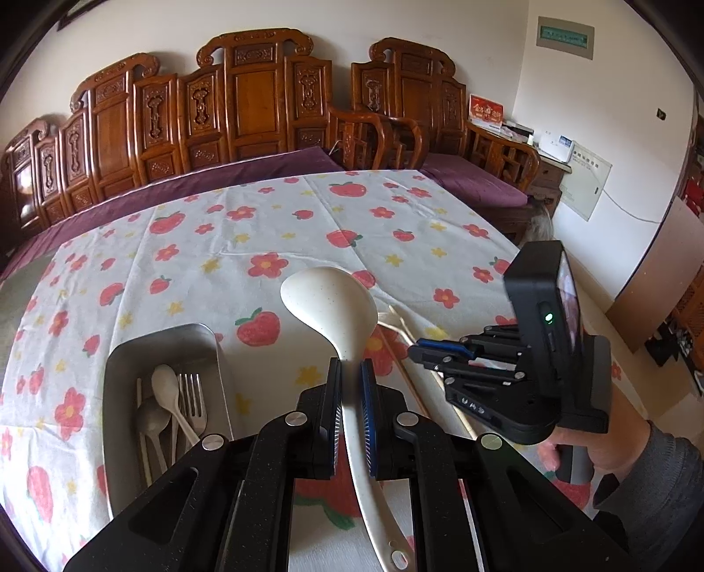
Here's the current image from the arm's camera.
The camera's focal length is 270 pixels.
Between the spot at (170, 314) and the spot at (239, 115), which is further from where the shot was taken?

spot at (239, 115)

Between the spot at (267, 348) and the spot at (418, 440), which is further from where the shot was taken?

spot at (267, 348)

Between the spot at (536, 254) and the spot at (434, 382), which is further from where the shot was taken?

spot at (434, 382)

Tell me how far into the scene the spot at (567, 200) sits, measured from the camera. Give it in m. Leave out the unit.

1.221

Kindly provide the distance between the spot at (267, 348) and the spot at (239, 115). Give it in m. Leave out the unit.

1.126

Estimate the distance that separates the spot at (536, 254) and the spot at (567, 200). Give it in m. Leave out the unit.

1.777

